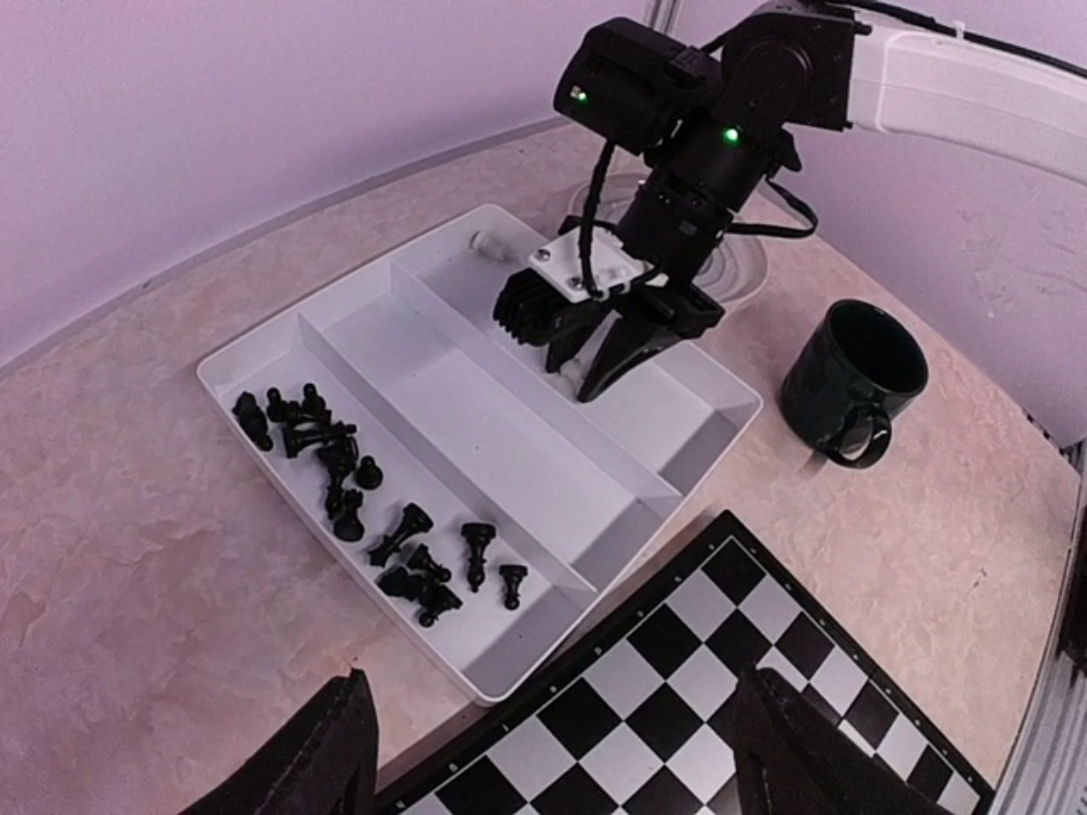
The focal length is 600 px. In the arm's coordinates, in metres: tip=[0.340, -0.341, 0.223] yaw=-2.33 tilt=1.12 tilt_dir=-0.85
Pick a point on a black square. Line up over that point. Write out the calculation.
Black square: pixel (580, 717)
Going straight down, the gripper lands at: (480, 769)
Error right in the image ≈ 0.049 m
Error up in the image ≈ 0.027 m
Image right, in the arm's axes = (cos(yaw), sin(yaw)) = (cos(-2.33), sin(-2.33)) = (-0.688, -0.725)
Image up, in the arm's axes = (-sin(yaw), cos(yaw)) = (0.725, -0.688)
Move = error right × image right + error up × image up = 0.049 × (-0.688, -0.725) + 0.027 × (0.725, -0.688) = (-0.014, -0.054) m
Target = tip + move = (0.340, -0.341) + (-0.014, -0.054) = (0.326, -0.395) m
Distance to move = √((-0.014)² + (-0.054)²) = 0.056 m
Lined up already (within 0.02 m)? 0.056 ≥ 0.02, so no
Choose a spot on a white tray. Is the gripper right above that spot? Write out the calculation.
White tray: pixel (478, 437)
Going straight down, the gripper lands at: (480, 769)
Error right in the image ≈ -0.007 m
Error up in the image ≈ 0.198 m
Image right, in the arm's axes = (cos(yaw), sin(yaw)) = (cos(-2.33), sin(-2.33)) = (-0.688, -0.725)
Image up, in the arm's axes = (-sin(yaw), cos(yaw)) = (0.725, -0.688)
Move = error right × image right + error up × image up = -0.007 × (-0.688, -0.725) + 0.198 × (0.725, -0.688) = (0.148, -0.131) m
Target = tip + move = (0.340, -0.341) + (0.148, -0.131) = (0.488, -0.472) m
Distance to move = √(0.148² + (-0.131)²) = 0.198 m
Lined up (within 0.02 m)? 0.198 ≥ 0.02, so no
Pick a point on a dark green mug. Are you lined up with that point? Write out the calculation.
Dark green mug: pixel (833, 416)
Going straight down, the gripper lands at: (480, 769)
Error right in the image ≈ 0.233 m
Error up in the image ≈ 0.211 m
Image right, in the arm's axes = (cos(yaw), sin(yaw)) = (cos(-2.33), sin(-2.33)) = (-0.688, -0.725)
Image up, in the arm's axes = (-sin(yaw), cos(yaw)) = (0.725, -0.688)
Move = error right × image right + error up × image up = 0.233 × (-0.688, -0.725) + 0.211 × (0.725, -0.688) = (-0.007, -0.314) m
Target = tip + move = (0.340, -0.341) + (-0.007, -0.314) = (0.333, -0.655) m
Distance to move = √((-0.007)² + (-0.314)²) = 0.314 m
Lined up (within 0.02 m)? 0.314 ≥ 0.02, so no
